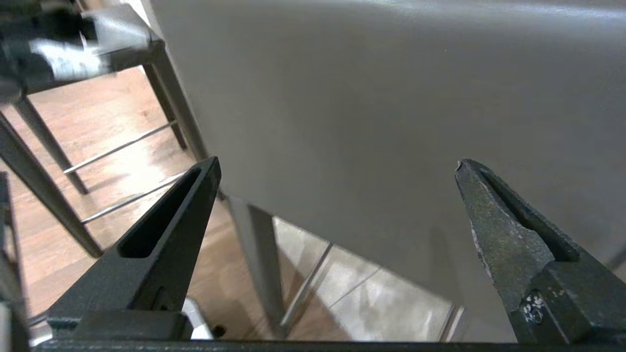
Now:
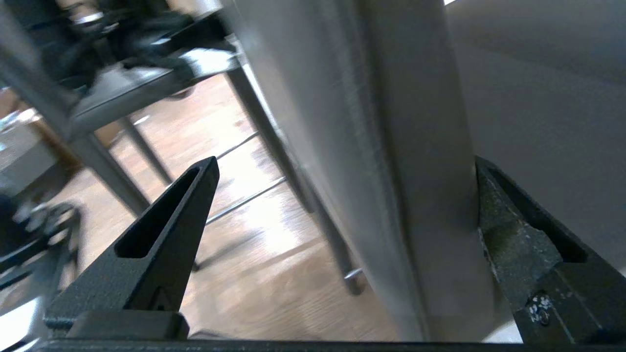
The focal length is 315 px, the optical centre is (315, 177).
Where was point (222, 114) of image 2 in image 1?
[124, 101]
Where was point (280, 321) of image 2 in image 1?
[194, 294]
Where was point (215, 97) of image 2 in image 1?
[114, 82]
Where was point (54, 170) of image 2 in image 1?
out of view
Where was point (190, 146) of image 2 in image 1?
[86, 132]
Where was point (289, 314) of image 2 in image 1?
[203, 286]
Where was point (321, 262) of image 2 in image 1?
[232, 242]
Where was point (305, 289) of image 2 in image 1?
[218, 265]
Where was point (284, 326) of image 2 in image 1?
[198, 297]
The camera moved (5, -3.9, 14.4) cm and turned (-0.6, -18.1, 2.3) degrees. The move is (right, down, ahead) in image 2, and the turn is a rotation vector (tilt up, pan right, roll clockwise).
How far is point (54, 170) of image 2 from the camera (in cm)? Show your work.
Match in image 1: out of view, so can't triangulate
Estimated depth ≈ 158.1 cm
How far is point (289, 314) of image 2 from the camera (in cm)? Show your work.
Match in image 1: (203, 286)
Lens distortion: small
Corrected for the turn = (203, 286) rotated by (0.6, 18.1, -2.3) degrees = (311, 279)
Shift in y = 279 − 314 = -35 px
Pixels from centre = 279 − 177 = 102 px
Depth = (focal length × move down − pixels from centre × move ahead) / shift = (315 × (-3.9) − 102 × 14.4) / (-35) = (-1228.5 − 1468.8) / (-35) = -2697.3 / (-35) = 77.1 cm
